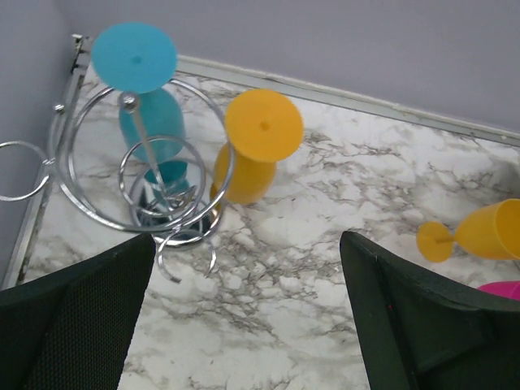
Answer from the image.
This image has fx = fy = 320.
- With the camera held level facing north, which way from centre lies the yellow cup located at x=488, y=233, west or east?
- east
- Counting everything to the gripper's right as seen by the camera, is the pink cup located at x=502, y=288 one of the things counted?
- yes
